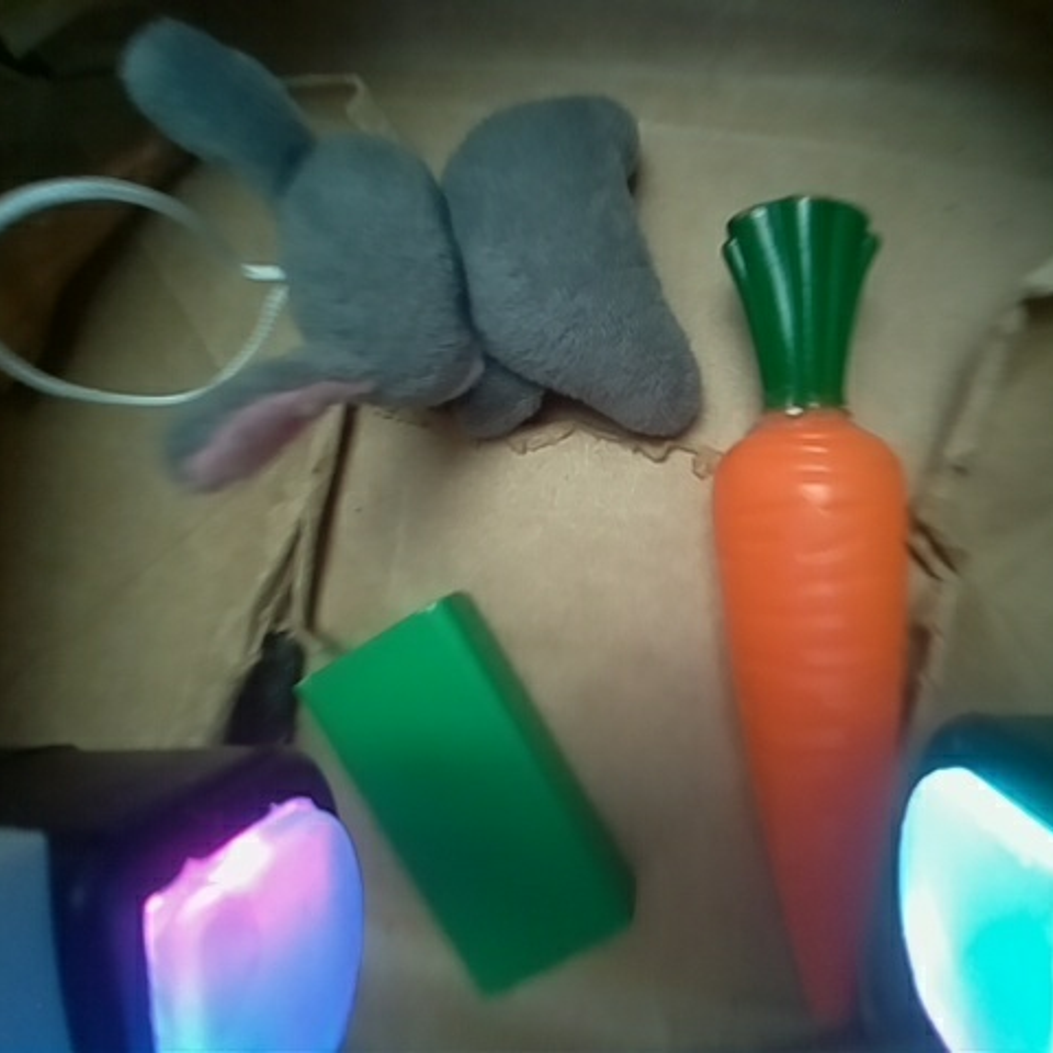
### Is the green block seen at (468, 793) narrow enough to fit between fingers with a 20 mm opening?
nope

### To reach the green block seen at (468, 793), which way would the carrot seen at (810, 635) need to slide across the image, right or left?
left

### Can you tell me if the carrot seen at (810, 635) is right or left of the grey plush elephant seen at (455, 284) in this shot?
right

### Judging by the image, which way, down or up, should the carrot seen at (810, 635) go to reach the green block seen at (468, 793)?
down

